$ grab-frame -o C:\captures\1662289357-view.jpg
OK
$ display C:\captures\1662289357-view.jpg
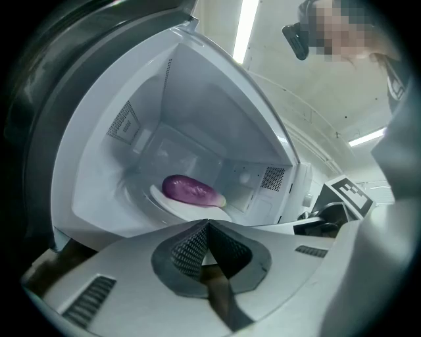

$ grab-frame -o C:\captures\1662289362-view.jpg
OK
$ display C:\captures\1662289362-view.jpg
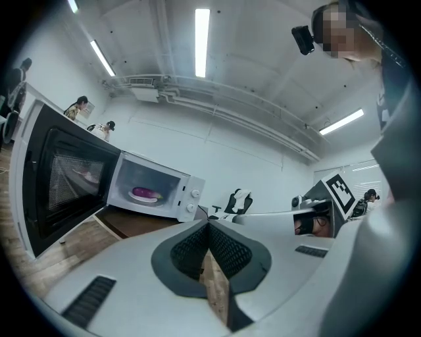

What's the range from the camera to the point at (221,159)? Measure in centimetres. around 245.8 cm
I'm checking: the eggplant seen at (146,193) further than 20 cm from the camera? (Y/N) Y
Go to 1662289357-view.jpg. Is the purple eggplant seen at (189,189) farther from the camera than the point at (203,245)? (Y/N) Y
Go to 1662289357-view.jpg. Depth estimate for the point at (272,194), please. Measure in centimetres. around 19.4 cm
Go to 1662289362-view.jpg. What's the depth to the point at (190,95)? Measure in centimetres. around 231.7 cm
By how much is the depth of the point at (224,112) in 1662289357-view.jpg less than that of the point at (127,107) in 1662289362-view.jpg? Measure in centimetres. 229.2 cm
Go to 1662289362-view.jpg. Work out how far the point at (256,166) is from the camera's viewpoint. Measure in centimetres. around 252.8 cm
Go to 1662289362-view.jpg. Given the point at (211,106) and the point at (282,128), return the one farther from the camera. the point at (282,128)
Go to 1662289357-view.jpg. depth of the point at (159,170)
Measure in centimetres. around 28.2 cm
